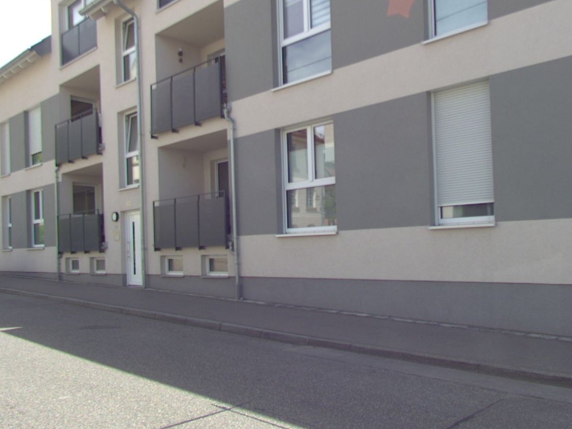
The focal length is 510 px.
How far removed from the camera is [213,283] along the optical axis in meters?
11.8

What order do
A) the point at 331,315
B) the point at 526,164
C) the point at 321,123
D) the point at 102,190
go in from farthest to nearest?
the point at 102,190 → the point at 321,123 → the point at 331,315 → the point at 526,164

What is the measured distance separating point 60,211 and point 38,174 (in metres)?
2.18

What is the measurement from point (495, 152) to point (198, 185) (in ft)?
28.6

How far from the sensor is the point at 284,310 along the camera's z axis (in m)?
9.81

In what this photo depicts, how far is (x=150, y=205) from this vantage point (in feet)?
44.4

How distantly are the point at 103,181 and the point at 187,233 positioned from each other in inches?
298

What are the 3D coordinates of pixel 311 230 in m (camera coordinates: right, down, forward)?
(0.49, 0.30, 9.99)

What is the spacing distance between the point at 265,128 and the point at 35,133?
1225 centimetres

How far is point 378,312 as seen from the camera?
8.72 m

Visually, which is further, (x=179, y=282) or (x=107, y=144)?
(x=107, y=144)

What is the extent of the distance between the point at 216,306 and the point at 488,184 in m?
5.95

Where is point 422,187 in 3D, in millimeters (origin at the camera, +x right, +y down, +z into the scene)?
(2183, -421, 8163)

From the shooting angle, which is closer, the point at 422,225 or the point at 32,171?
the point at 422,225

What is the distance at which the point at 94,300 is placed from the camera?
12.6 meters

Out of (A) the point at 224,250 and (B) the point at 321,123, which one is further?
(A) the point at 224,250

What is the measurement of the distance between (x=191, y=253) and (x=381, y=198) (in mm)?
5447

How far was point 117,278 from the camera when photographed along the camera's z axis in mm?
14755

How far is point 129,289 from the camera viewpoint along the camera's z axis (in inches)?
557

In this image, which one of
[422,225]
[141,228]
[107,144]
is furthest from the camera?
[107,144]

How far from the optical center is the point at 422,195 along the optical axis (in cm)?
817

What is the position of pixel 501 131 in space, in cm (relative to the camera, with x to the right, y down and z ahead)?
(310, -115, 735)

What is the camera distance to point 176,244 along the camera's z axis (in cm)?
1250
